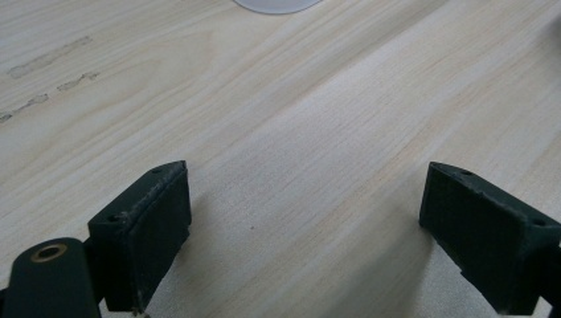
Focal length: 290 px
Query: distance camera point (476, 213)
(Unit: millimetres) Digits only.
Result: 71
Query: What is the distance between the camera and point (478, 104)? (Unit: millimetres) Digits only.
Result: 128
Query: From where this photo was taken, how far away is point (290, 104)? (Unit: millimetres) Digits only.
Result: 128
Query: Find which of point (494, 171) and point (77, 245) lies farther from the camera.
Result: point (494, 171)
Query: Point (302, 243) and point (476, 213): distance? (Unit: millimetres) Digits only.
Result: 53
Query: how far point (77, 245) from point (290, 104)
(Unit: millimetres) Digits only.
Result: 93
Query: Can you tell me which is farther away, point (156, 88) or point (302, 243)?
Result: point (156, 88)
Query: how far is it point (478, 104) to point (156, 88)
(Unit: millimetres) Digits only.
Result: 146
